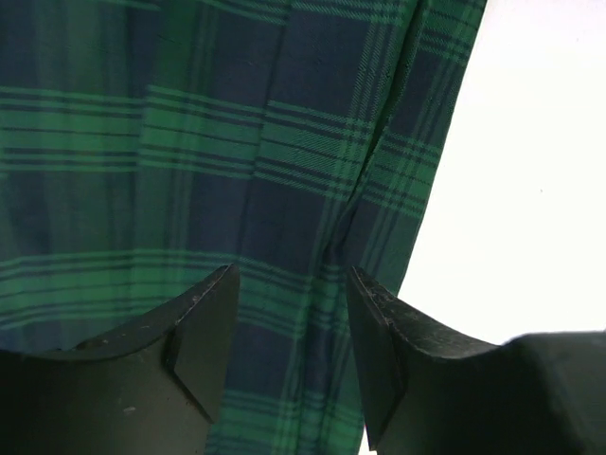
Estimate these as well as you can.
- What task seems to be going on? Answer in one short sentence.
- The gripper seems to be handling or folding a plaid cloth on a white surface.
- How far is the spot at pixel (518, 152) from me, looking through this camera? Use centimetres.
- 21.6 cm.
- Depth of the spot at pixel (485, 154) from the viewer? Use centimetres.
- 21.6 cm.
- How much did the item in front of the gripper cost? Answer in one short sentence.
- I can't tell its price from the photo.
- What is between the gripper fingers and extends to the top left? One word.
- Cloth
